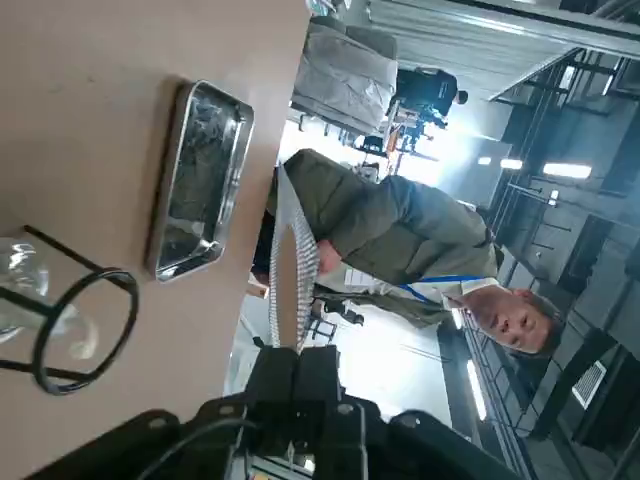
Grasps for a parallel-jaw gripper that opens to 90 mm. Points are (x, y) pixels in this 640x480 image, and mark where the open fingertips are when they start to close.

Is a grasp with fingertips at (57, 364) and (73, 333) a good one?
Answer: Yes

